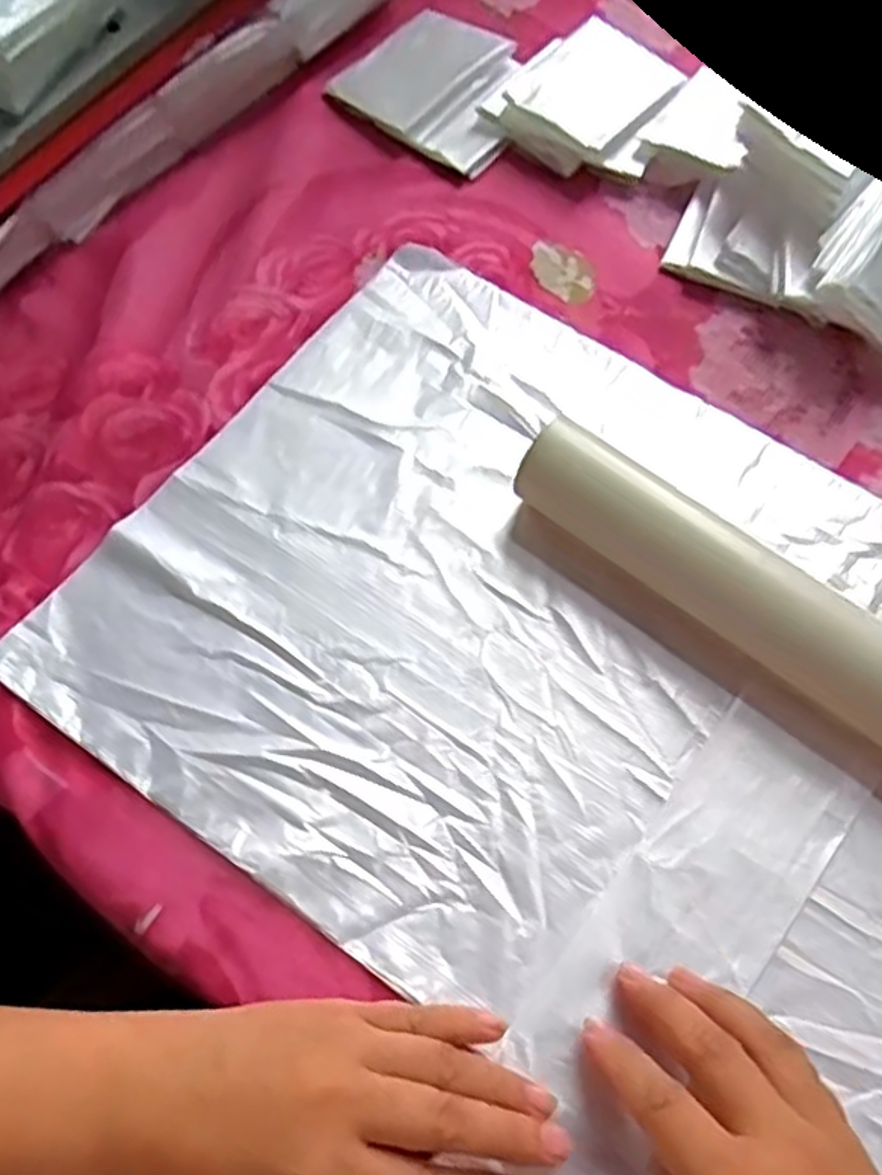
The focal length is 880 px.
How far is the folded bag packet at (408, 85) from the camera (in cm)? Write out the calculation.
Endpoints: (339, 72), (497, 157)
Actual size ≈ 9.5 cm
Size in the image = √((497 - 339)² + (157 - 72)²) = 179 px
Distance from the camera = focal length × actual size / size in the image = 880 × 9.5 / 179 = 46.7 cm
